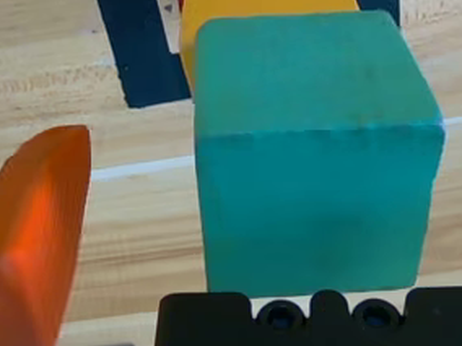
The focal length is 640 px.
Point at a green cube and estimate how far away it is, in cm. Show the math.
Location: (321, 135)
Opposite edges: (195, 160), (442, 147)
Apparent span = sqrt((442 - 195)**2 + (160 - 147)**2) = 247 px
True span ~ 3.9 cm
Depth = focal length * true span / apparent span = 640 * 3.9 / 247 = 10.1 cm
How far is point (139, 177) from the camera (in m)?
0.261
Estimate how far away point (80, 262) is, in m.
0.288
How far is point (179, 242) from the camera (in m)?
0.284
